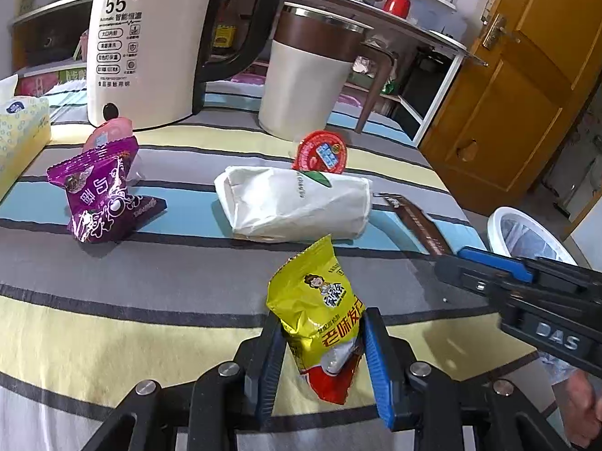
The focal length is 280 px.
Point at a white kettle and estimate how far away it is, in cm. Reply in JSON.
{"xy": [155, 27], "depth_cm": 15.3}
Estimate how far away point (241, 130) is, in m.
0.262
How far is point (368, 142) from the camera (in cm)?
33.2
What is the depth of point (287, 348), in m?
0.128
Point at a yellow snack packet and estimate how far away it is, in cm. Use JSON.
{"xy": [318, 311], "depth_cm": 10.1}
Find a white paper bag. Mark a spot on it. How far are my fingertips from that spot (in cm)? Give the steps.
Where the fingertips would meet: at (325, 315), depth ≈ 13.1 cm
White paper bag: at (297, 201), depth ≈ 15.3 cm
Forward = object depth - fingertip depth = 15.3 - 13.1 = 2.2 cm
Right of the fingertips ≈ -1.5 cm
Down from the fingertips ≈ -5.7 cm
Total distance = √(forward² + right² + down²) = √(2.2² + (-1.5)² + (-5.7)²) = 6.3 cm
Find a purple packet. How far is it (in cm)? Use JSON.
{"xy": [100, 197], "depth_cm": 11.6}
